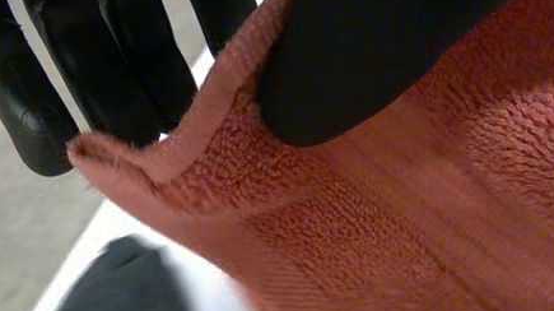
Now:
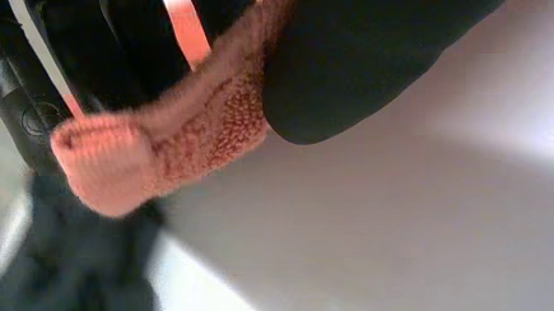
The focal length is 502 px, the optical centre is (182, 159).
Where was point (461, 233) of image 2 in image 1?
out of view
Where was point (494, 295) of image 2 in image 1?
out of view
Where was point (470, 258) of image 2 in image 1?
out of view
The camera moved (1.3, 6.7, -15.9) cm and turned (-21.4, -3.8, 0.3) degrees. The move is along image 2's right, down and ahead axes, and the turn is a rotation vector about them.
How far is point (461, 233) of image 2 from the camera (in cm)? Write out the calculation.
In image 1: out of view, so can't triangulate
Depth by eye: about 18.3 cm
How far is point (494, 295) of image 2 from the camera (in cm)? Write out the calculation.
In image 1: out of view, so can't triangulate
Depth by eye: about 16.6 cm
